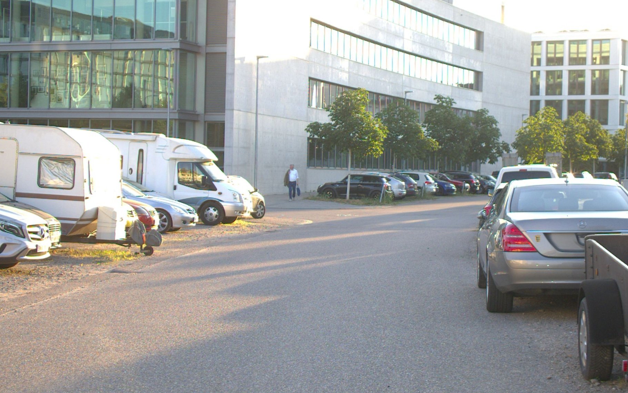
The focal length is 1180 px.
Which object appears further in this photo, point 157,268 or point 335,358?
point 157,268

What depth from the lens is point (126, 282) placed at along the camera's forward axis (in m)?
17.1

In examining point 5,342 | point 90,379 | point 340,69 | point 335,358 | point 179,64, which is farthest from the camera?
point 340,69

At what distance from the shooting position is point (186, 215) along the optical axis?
30.9 metres

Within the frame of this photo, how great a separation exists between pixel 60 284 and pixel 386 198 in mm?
42080

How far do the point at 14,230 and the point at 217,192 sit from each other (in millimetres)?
18354

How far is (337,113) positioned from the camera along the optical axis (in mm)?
72187

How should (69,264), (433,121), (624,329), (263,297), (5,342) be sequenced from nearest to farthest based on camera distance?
(624,329)
(5,342)
(263,297)
(69,264)
(433,121)

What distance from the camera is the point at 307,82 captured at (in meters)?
66.6

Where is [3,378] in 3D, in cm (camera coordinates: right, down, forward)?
(-239, 139, 909)

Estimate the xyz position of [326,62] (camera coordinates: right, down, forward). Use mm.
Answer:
(749, -7893, 69847)

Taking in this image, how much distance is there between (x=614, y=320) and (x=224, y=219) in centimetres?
2765

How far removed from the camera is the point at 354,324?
40.1 feet

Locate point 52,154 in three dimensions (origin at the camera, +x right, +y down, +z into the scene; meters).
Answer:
(-4.88, -0.78, 22.06)

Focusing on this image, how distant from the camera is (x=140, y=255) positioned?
72.8ft

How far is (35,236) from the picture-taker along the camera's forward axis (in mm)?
17488

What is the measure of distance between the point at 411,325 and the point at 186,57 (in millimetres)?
47895

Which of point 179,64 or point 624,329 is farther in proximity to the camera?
point 179,64

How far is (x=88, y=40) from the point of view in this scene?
60874mm

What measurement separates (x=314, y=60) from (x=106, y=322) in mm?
56113

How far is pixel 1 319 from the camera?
12.7 meters

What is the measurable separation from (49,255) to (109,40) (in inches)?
1727

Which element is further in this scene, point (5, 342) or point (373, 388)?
point (5, 342)
